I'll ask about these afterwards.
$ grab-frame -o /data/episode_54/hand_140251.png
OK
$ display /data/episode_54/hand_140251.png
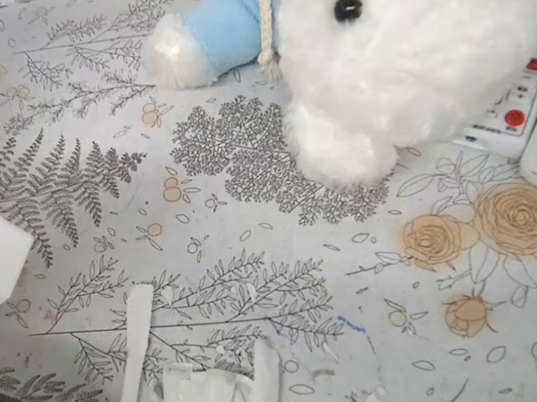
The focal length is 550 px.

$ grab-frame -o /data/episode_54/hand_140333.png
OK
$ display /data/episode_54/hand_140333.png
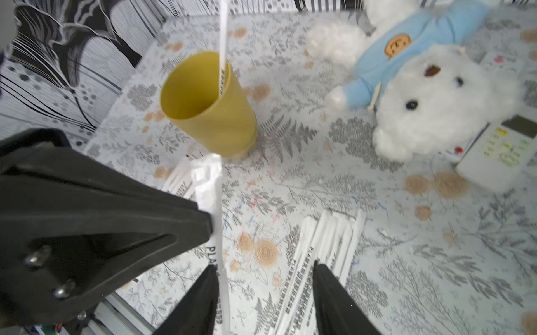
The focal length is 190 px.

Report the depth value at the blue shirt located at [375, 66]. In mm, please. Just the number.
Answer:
284
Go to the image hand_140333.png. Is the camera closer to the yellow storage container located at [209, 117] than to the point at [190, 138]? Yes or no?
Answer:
yes
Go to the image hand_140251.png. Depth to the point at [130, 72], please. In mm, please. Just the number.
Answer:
383
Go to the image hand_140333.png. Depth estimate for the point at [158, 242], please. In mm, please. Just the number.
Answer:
98
